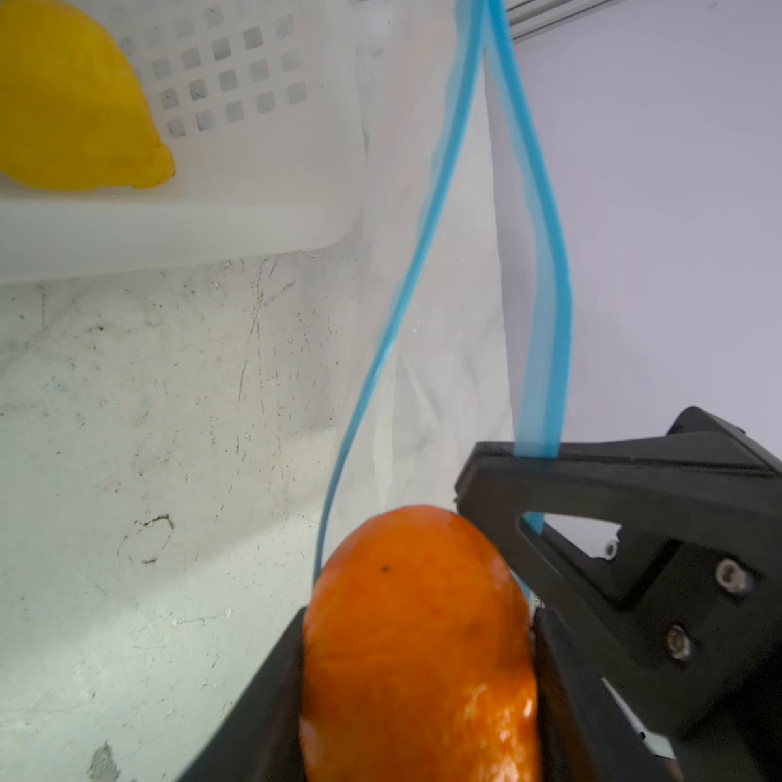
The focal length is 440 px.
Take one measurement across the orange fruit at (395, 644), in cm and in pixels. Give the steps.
Physical span ≈ 4.0 cm
Edge pixels: (304, 644), (530, 644)
Apparent span = 530 − 304 = 226 px
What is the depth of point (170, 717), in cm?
20.8
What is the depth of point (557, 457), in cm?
11.3
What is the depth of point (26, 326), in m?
0.164
